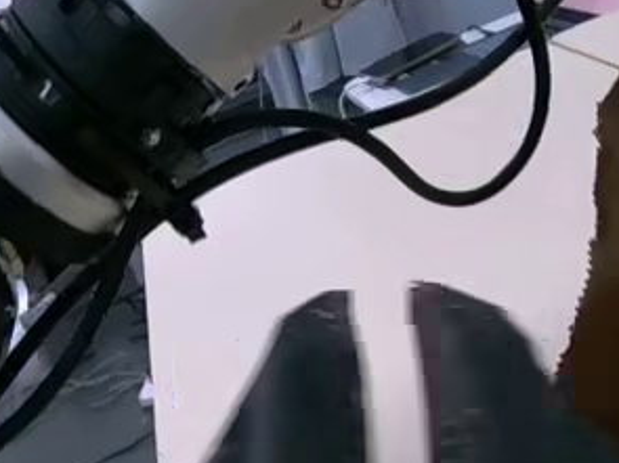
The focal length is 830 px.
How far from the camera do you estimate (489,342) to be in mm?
78

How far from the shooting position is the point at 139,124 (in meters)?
0.218

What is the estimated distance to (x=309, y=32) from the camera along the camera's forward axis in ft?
0.734

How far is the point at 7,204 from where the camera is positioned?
220 millimetres

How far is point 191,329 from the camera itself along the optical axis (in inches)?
19.16

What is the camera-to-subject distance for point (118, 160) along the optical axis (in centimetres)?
22.0

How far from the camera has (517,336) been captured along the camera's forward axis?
0.079 meters

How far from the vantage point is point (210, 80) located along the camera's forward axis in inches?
8.60
